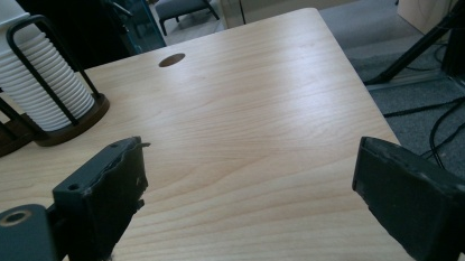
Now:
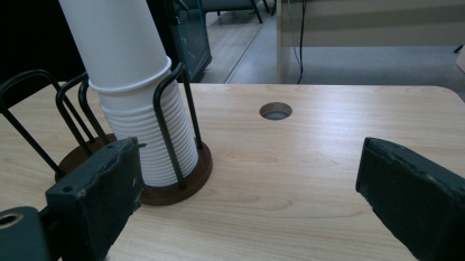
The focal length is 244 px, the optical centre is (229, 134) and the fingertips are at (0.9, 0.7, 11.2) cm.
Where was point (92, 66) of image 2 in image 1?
out of view
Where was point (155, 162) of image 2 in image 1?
[41, 107]
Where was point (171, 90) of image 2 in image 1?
[35, 36]
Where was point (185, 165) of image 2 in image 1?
[75, 107]
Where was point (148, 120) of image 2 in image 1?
[14, 64]
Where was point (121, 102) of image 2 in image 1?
out of view
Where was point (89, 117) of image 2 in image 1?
out of view
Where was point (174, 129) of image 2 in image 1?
[46, 72]
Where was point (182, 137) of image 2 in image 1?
[60, 80]
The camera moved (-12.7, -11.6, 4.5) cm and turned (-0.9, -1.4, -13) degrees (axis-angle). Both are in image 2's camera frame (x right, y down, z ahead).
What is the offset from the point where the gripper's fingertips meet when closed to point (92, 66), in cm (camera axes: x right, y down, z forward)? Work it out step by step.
In image 1: out of view, so can't triangulate
Depth by eye ≈ 19.2 cm
Right of the camera = (x - centre x) · depth / focal length = (92 - 229) · 19.2 / 244 = -10.8 cm
Down from the camera = (y - centre y) · depth / focal length = (66 - 134) · 19.2 / 244 = -5.4 cm
Offset = (right, down, depth) - fingertips = (-10.8, -5.4, 19.2) - (0.9, 0.7, 11.2) = (-11.7, -6.1, 8.0) cm
Between the fingers? no
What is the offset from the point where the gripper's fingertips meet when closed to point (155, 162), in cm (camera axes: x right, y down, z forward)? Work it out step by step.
In image 1: (41, 107)
Lens distortion: small
Without the rotation = (41, 107) rotated by (0.9, 1.4, 13) degrees = (61, 63)
Disparity in y = 63 - 162 = -99 px
Pixels from centre = 63 - 134 = -71 px
Depth = (focal length · move down - pixels from centre · move ahead) / disparity = (244 · (-11.6) - (-71) · 4.5) / (-99) = (-2830.4 - (-319.5)) / (-99) = -2510.9 / (-99) = 25.4 cm
Right of the camera = (x - centre x) · depth / focal length = (155 - 229) · 25.4 / 244 = -7.7 cm
Down from the camera = (y - centre y) · depth / focal length = (162 - 134) · 25.4 / 244 = 2.9 cm
Offset = (right, down, depth) - fingertips = (-7.7, 2.9, 25.4) - (0.9, 0.7, 11.2) = (-8.6, 2.2, 14.2) cm
Between the fingers? no
